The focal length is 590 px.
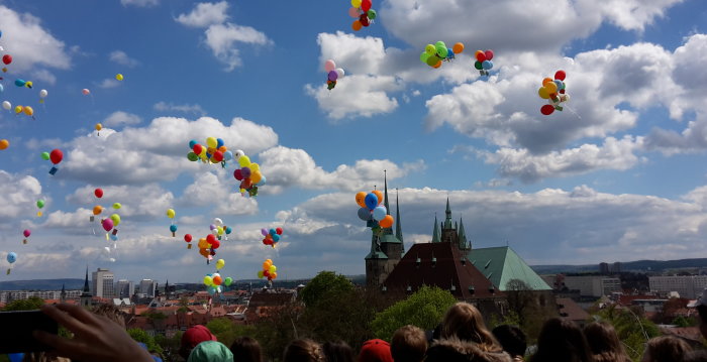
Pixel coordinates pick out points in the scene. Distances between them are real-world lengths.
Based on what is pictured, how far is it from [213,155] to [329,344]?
16.3 meters

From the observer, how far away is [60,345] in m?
1.40

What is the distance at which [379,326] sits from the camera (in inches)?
1804

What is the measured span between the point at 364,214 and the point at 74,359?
17585mm

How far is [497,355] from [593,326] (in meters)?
2.25

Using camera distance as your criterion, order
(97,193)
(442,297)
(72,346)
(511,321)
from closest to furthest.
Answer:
(72,346), (97,193), (442,297), (511,321)

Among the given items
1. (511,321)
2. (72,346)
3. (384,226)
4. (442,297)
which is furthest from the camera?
(511,321)

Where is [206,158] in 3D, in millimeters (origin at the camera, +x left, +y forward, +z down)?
(5450, 21828, -824)

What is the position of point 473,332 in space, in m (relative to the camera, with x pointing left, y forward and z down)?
(-0.98, 4.80, 1.24)

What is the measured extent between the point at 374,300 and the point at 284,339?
9.57 m

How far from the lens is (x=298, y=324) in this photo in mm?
45562

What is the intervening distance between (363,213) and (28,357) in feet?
48.5

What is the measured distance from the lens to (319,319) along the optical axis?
45.8 m

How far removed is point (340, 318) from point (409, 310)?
5.65 m

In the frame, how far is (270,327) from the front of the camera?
46.4 metres

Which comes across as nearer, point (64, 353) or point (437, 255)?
point (64, 353)

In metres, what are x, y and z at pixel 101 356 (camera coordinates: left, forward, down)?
(0.61, 1.43, 0.43)

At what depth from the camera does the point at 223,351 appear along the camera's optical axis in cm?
493

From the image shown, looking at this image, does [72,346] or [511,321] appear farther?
[511,321]

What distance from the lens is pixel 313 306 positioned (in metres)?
59.4

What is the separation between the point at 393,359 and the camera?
5816 mm

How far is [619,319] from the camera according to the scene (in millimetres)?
38125
